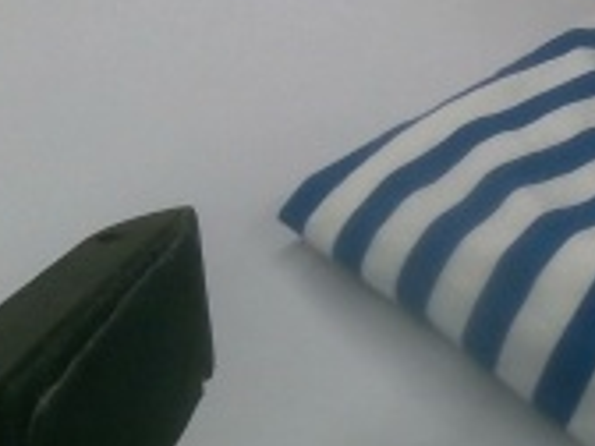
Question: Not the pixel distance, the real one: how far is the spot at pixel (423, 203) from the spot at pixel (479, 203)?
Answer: 0.5 in

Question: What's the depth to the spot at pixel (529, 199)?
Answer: 6.3 in

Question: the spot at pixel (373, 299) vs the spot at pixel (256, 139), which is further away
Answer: the spot at pixel (256, 139)

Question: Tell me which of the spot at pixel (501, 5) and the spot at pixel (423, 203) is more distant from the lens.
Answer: the spot at pixel (501, 5)

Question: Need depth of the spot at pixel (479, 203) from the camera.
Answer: 6.4 in

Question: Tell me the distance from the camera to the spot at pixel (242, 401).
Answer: 6.6 in

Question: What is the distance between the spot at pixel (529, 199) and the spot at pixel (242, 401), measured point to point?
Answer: 2.9 in

